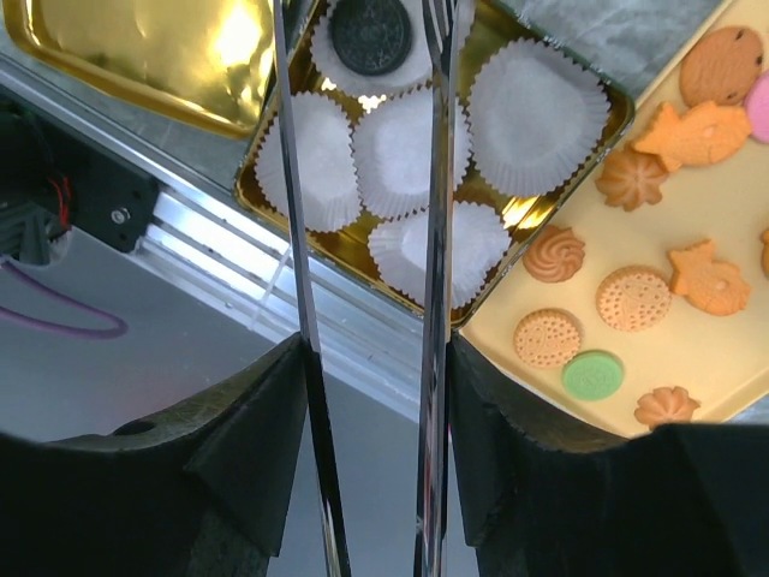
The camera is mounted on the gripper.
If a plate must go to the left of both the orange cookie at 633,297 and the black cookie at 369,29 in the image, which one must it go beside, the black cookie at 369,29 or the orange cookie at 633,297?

the black cookie

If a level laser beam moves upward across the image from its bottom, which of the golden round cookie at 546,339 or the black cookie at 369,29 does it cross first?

the golden round cookie

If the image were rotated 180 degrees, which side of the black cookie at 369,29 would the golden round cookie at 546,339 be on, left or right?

left

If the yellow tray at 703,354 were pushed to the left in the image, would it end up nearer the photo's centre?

yes

